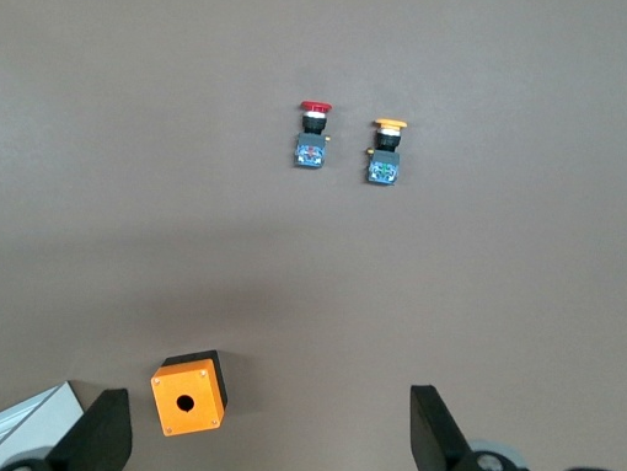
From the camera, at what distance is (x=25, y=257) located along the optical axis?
61.7 centimetres

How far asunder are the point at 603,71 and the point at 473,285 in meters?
0.31

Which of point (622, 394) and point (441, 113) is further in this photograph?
point (622, 394)

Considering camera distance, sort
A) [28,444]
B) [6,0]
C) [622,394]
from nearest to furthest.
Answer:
1. [28,444]
2. [6,0]
3. [622,394]

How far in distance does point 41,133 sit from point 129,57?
15.1 centimetres

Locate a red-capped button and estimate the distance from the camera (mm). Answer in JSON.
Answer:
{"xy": [314, 133], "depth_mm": 575}

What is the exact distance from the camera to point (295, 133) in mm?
594

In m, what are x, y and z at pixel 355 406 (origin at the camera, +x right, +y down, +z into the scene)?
(0.057, 0.232, 0.652)

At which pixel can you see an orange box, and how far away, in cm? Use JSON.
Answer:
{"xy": [187, 392], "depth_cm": 58.2}

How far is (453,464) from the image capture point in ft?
0.38

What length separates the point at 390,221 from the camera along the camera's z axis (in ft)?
2.01

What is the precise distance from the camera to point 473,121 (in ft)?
1.95

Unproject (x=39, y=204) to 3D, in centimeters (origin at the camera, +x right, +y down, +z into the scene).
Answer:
(-35.6, -4.0, 60.6)

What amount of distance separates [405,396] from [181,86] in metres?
0.50

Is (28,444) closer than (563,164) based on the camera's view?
Yes

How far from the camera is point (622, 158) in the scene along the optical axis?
601 millimetres

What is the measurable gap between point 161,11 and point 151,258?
1.020 ft

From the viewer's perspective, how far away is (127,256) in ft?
2.03

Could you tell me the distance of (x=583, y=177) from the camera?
1.985 feet
